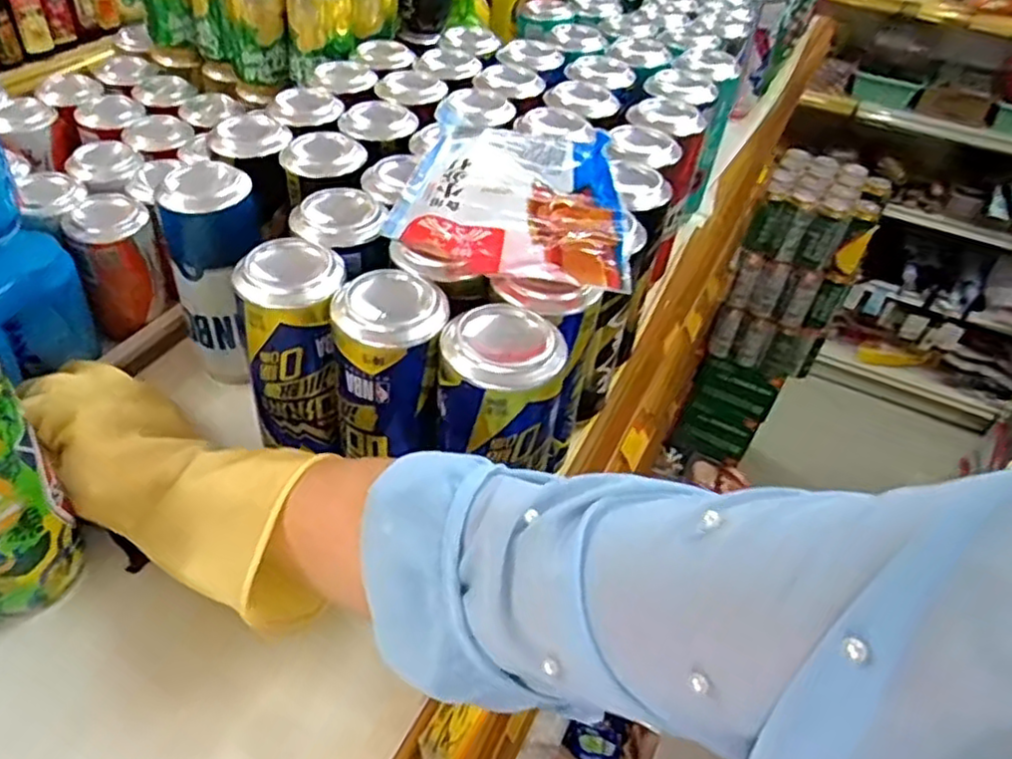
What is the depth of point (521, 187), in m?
0.432
